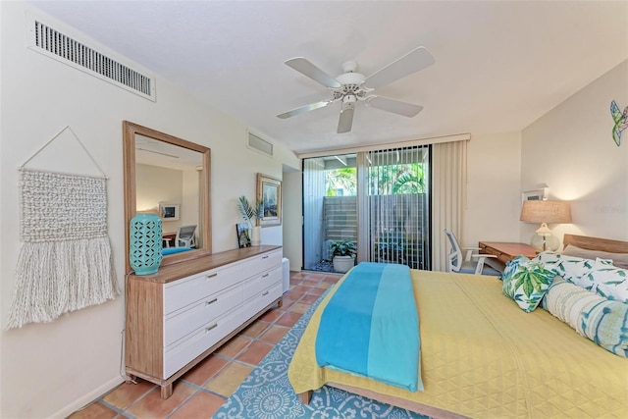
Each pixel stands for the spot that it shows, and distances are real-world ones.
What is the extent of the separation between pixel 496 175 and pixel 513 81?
1879 mm

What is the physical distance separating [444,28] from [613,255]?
2.11 meters

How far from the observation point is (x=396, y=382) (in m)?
1.20

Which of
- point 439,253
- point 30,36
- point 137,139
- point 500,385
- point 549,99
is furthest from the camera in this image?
point 439,253

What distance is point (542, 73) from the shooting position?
6.42 feet

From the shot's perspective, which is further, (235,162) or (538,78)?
(235,162)

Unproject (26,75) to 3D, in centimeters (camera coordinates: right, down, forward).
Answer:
(-167, -78, 129)

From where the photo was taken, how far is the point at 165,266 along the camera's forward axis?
1935 millimetres

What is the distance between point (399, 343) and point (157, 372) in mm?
1658

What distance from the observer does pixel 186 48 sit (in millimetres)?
1645

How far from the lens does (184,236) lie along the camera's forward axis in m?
2.24

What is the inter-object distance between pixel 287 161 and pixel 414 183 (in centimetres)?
236

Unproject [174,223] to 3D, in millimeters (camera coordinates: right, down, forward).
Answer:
(-1342, 132, 2129)

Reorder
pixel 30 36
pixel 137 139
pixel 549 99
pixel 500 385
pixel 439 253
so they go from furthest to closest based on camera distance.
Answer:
pixel 439 253 → pixel 549 99 → pixel 137 139 → pixel 30 36 → pixel 500 385

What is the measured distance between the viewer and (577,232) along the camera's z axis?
2287 millimetres

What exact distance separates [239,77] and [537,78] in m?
2.71

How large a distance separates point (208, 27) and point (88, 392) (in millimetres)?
2578

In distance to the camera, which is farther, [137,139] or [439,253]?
[439,253]

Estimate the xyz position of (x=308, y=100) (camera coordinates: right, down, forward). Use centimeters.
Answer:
(-6, -119, 242)

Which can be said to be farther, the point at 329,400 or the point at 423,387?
the point at 329,400

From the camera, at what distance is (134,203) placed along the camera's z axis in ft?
5.86

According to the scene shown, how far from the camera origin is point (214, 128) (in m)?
2.59

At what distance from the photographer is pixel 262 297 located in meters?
2.60
